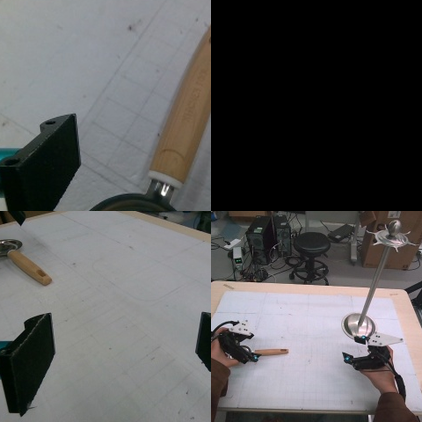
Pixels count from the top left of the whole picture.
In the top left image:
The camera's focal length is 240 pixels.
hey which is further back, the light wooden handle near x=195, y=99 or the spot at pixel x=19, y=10 The spot at pixel x=19, y=10.
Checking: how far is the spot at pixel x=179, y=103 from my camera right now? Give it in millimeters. Roughly 137 mm.
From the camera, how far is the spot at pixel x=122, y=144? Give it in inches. Roughly 6 in.
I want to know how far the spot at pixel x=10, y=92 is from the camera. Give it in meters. Roughly 0.19 m.
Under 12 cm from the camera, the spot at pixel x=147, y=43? Nope.
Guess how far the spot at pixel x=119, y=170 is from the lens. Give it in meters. Roughly 0.15 m.
